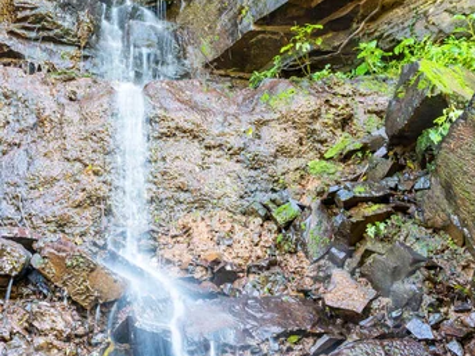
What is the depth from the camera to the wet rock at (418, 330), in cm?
380.0
